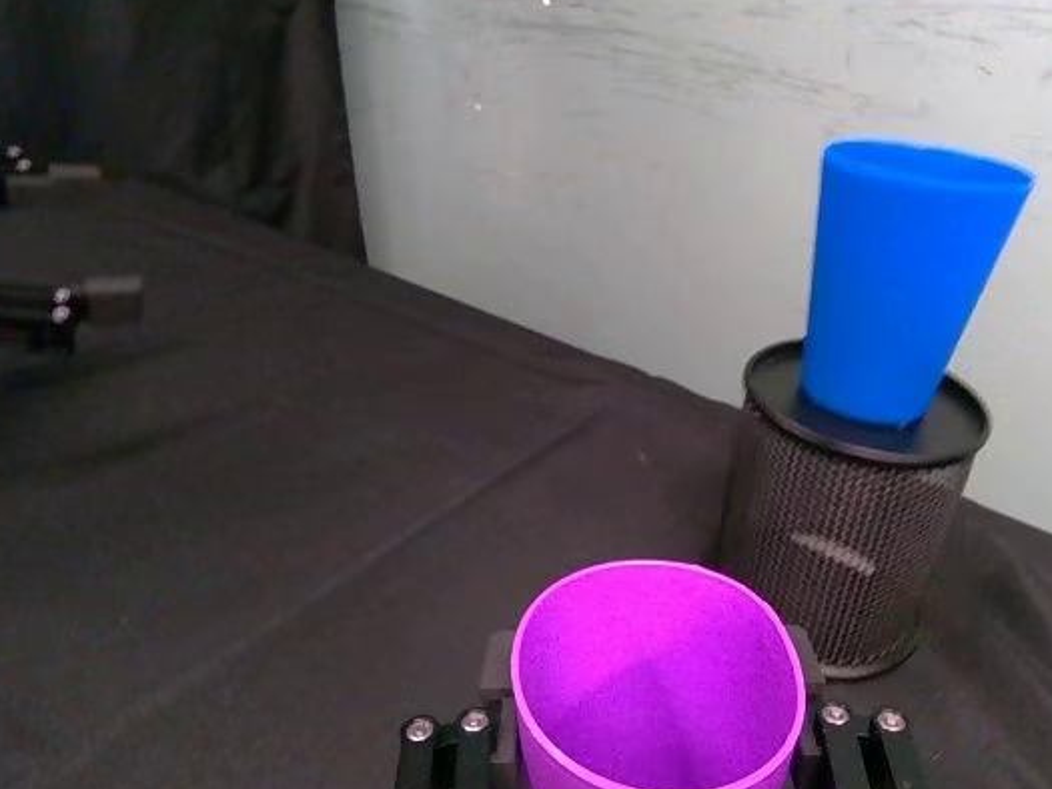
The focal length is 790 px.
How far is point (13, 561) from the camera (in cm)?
30.2
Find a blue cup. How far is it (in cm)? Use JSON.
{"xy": [916, 221], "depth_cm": 22.3}
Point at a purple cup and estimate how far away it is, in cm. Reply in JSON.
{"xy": [658, 675], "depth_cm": 16.3}
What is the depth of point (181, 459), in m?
0.370
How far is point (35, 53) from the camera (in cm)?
65.1
